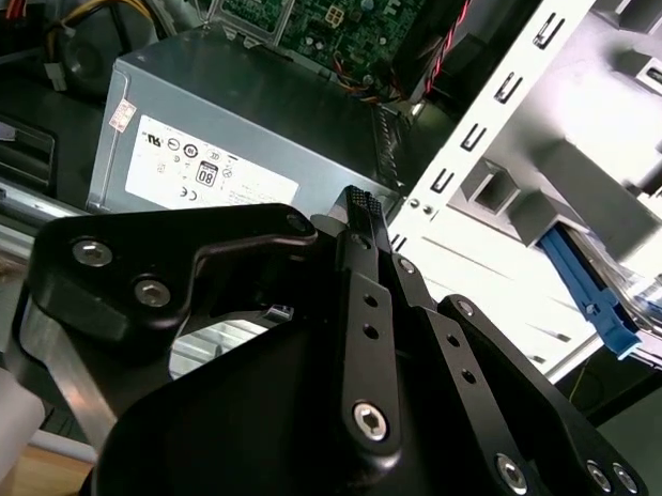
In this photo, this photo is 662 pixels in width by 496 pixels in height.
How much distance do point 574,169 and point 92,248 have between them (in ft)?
1.096

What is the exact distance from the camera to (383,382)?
73 millimetres

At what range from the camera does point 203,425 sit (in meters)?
0.061

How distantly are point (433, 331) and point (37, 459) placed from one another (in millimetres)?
1016

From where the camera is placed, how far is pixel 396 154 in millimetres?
248

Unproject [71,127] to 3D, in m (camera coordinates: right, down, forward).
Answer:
(-0.182, -0.084, 0.290)

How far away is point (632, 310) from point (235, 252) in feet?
0.890

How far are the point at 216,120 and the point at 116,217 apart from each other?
0.117 metres

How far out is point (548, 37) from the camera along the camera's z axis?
0.150 metres

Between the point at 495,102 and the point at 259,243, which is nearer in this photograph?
the point at 259,243

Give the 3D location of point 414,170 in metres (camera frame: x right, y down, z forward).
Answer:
(0.046, -0.043, 0.233)

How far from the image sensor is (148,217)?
0.089 metres

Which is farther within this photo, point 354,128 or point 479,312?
point 354,128

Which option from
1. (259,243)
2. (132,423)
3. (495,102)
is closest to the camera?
(132,423)

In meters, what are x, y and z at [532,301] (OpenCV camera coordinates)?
(0.211, 0.057, 0.444)

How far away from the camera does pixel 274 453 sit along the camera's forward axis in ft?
0.203

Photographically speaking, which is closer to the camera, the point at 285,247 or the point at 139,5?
the point at 285,247

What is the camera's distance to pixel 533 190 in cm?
36.7

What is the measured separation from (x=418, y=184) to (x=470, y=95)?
0.135 feet

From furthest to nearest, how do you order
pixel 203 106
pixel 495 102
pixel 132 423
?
pixel 203 106 → pixel 495 102 → pixel 132 423

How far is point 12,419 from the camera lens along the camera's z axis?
0.375 metres

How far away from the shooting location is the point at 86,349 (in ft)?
0.225

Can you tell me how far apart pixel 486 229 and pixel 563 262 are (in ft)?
0.291
